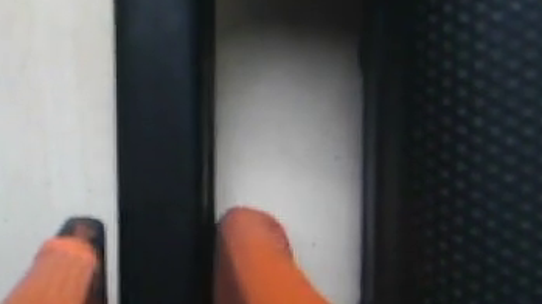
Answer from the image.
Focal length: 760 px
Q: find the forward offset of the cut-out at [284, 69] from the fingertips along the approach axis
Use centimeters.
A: 2.9 cm
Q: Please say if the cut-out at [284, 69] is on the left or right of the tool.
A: right
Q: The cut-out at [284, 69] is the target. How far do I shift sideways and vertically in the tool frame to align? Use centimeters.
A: right 2.3 cm and up 2.3 cm
